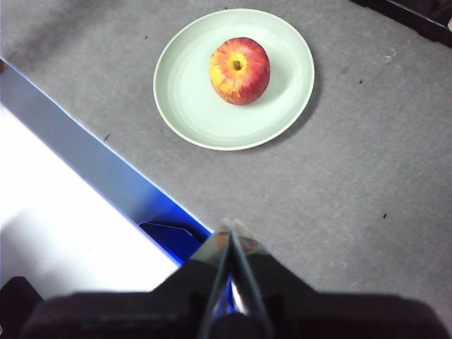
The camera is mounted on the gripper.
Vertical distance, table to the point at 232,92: 50 millimeters
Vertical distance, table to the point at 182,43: 17 millimeters
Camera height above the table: 358 millimeters
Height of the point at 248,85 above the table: 55 millimeters
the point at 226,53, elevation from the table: 69 millimeters
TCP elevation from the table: 224 millimeters
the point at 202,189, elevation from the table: 0 millimeters
